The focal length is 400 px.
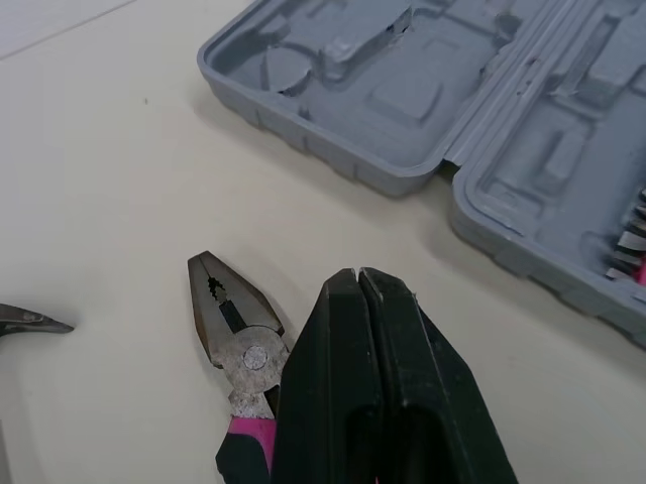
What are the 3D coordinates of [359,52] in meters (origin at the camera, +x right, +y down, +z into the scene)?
(0.017, -0.097, 0.203)

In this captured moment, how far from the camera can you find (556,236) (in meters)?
0.158

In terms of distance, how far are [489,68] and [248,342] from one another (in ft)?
0.558

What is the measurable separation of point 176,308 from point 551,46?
0.205 m

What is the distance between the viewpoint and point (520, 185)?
0.547 feet

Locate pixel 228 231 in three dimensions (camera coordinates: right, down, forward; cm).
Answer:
(-4.2, -0.5, 17.3)

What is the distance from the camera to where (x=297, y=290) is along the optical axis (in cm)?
15.9

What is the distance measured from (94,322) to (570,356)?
182 mm

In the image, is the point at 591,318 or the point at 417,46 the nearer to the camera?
the point at 591,318

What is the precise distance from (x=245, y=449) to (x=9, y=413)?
9.2 cm

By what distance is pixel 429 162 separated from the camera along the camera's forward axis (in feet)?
0.521

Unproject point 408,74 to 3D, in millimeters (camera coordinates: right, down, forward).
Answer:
(43, -87, 206)

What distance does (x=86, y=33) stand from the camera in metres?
0.238

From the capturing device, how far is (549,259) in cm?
14.0

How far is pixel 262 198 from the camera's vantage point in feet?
0.592

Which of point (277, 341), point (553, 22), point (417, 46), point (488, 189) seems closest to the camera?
point (277, 341)

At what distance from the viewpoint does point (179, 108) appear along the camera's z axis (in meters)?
0.206

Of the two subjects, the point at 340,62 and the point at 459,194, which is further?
the point at 340,62

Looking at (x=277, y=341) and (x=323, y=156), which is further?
(x=323, y=156)

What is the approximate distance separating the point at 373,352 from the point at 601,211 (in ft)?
0.479

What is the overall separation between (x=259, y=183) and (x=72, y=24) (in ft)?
0.575

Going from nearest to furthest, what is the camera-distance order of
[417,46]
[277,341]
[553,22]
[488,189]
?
1. [277,341]
2. [488,189]
3. [553,22]
4. [417,46]

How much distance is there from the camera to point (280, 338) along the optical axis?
134 mm
